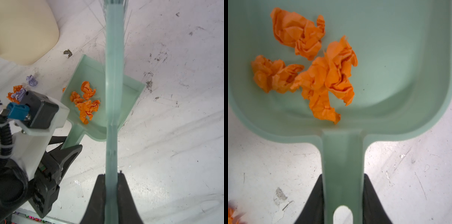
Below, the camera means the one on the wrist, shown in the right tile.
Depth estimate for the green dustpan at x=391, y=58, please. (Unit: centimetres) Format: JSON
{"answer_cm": 9.8}
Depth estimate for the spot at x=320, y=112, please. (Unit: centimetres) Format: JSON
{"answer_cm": 9.2}
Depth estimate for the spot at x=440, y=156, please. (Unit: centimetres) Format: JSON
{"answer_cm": 17.8}
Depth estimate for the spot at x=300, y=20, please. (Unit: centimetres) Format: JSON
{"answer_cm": 8.3}
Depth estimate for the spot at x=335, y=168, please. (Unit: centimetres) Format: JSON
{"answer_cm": 7.7}
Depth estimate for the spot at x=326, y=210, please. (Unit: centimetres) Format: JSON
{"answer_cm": 7.6}
